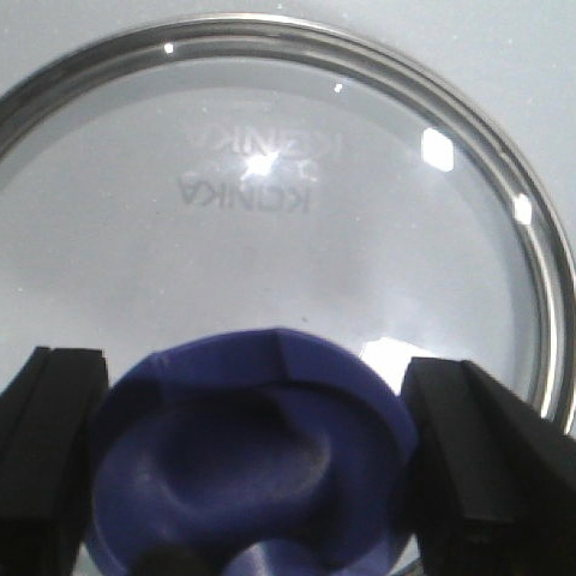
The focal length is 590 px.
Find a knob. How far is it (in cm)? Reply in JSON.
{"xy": [253, 449], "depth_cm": 9.8}
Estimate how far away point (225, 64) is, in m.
0.144
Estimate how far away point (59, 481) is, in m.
0.076
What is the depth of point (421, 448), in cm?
9.4
